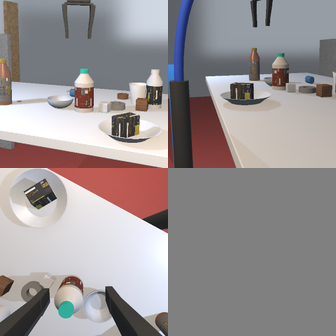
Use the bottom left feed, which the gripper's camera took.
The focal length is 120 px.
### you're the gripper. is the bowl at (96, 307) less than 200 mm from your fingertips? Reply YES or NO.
NO

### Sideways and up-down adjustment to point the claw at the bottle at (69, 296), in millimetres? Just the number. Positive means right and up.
[-24, -62]

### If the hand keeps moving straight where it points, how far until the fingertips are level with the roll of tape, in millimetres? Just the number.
228

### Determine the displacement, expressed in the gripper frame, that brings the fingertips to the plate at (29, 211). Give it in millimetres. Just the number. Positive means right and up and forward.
[-155, +144, +246]

